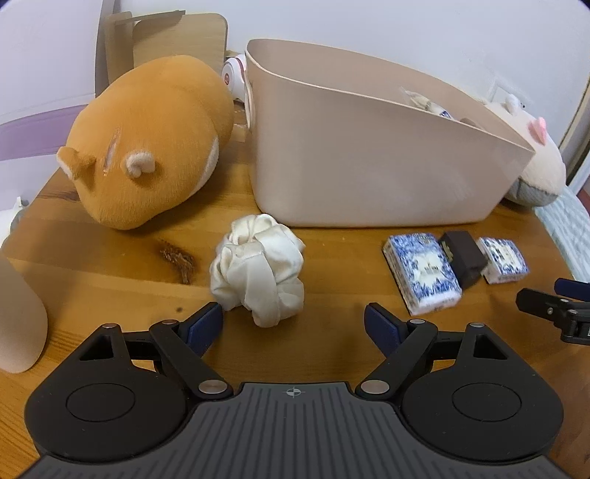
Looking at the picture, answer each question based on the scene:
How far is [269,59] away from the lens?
0.262m

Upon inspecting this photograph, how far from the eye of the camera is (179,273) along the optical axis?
6.95 inches

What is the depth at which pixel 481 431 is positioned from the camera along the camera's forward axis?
3.8cm

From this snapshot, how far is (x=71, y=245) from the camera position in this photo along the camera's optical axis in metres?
0.170

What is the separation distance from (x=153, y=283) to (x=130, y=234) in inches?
2.09

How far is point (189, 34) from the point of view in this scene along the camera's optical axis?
0.320 m

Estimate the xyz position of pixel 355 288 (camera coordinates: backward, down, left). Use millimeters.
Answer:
(-193, 34, -44)

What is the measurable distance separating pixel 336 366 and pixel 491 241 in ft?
0.668

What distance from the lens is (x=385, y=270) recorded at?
8.24 inches

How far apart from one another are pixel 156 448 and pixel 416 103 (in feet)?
1.050

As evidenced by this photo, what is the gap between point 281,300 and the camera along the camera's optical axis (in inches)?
5.42

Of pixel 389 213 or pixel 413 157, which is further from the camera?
pixel 389 213

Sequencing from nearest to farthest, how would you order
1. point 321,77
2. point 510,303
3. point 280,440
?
point 280,440 < point 510,303 < point 321,77

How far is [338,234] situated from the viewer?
0.226 metres

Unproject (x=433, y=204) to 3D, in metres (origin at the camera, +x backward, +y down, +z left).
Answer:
(-0.214, -0.032, -0.119)

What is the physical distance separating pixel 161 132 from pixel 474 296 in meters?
0.275

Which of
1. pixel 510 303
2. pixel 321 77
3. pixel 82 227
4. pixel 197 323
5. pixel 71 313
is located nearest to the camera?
pixel 197 323

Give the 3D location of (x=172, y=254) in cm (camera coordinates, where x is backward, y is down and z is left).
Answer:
(-18.5, 0.9, 8.8)

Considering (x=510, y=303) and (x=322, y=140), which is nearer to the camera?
(x=322, y=140)

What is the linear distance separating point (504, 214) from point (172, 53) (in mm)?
580

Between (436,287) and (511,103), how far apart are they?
0.337 meters

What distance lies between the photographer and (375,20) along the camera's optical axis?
35.8 centimetres

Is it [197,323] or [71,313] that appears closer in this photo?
[197,323]
